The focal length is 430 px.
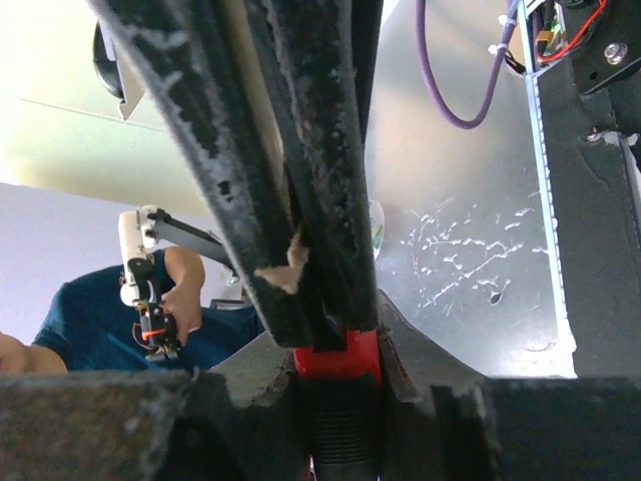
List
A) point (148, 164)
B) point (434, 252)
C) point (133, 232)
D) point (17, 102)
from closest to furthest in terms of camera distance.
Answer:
point (434, 252) < point (133, 232) < point (17, 102) < point (148, 164)

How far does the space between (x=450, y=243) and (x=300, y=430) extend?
14.75 inches

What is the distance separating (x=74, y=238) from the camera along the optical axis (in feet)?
5.839

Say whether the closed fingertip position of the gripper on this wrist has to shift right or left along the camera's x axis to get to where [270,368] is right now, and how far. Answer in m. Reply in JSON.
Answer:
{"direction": "left", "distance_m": 0.017}

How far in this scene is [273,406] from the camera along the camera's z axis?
0.198ft

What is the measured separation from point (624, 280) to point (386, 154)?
0.391 m

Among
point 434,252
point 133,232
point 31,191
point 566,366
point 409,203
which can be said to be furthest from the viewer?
point 31,191

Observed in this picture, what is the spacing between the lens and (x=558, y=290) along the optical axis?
0.998ft

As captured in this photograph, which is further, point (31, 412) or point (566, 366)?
point (566, 366)

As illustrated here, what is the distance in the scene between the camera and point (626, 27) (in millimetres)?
277

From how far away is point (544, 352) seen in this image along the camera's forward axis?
30.7cm

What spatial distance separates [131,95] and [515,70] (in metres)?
0.468

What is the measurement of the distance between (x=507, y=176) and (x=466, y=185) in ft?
0.186

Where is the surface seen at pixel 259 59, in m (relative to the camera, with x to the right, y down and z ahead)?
(-0.007, -0.021, 0.049)

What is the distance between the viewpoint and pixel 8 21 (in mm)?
1130

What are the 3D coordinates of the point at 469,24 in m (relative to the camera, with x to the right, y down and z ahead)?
(0.166, -0.241, 0.469)

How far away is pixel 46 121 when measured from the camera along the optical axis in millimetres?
1443

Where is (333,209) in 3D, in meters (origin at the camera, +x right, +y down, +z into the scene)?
(0.002, -0.004, 0.062)

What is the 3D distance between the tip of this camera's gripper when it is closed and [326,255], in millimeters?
84

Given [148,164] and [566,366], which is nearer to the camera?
[566,366]

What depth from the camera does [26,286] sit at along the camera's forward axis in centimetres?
169.8

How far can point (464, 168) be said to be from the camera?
0.433 meters

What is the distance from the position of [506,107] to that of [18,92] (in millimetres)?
1469

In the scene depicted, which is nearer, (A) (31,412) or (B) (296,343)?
(A) (31,412)

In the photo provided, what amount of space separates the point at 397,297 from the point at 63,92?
1.296 meters

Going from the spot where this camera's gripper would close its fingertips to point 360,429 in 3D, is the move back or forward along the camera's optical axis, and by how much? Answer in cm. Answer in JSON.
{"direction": "back", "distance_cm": 5.8}

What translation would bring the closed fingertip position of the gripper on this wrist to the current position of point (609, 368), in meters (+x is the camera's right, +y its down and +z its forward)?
(0.175, 0.063, 0.110)
